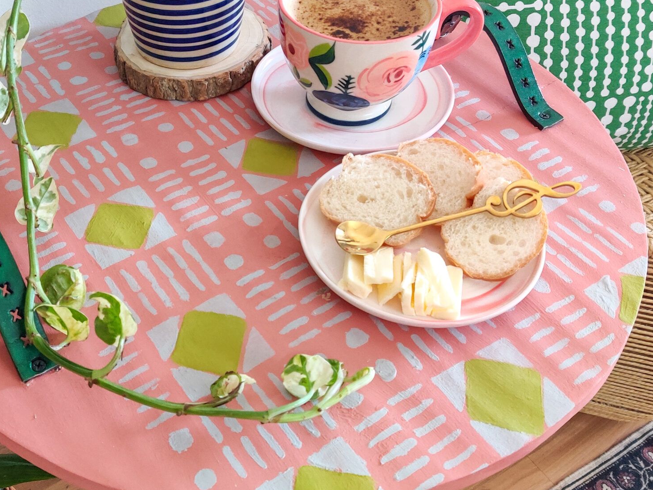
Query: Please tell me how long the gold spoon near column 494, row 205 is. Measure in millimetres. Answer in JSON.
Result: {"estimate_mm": 137}
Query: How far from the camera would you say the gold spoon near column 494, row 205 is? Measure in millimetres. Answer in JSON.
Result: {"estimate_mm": 543}
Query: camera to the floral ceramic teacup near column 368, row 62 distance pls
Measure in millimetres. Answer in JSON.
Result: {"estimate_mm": 564}
